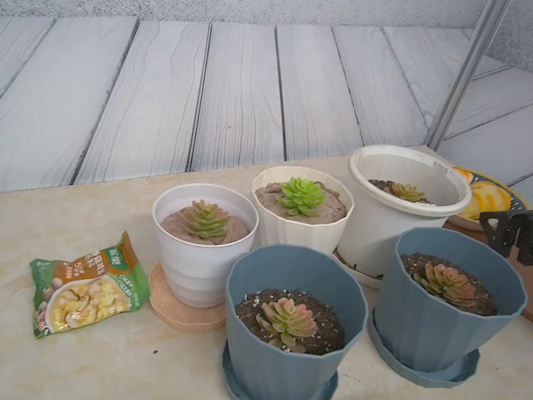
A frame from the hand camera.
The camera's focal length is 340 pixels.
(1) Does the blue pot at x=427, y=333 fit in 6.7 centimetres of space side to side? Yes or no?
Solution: no
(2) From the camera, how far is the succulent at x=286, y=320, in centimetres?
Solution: 35.0 centimetres
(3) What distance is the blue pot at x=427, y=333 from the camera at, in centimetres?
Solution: 37.3 centimetres
